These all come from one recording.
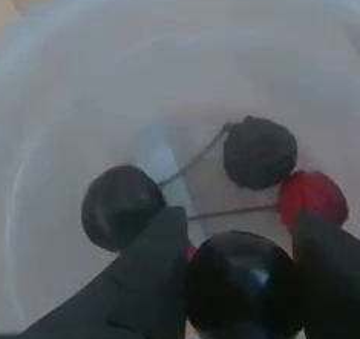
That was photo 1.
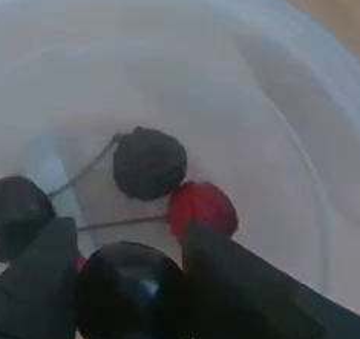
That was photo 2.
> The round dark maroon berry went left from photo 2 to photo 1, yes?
No.
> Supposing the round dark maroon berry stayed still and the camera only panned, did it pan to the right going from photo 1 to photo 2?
Yes.
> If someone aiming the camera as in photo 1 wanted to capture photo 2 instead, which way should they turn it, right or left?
Right.
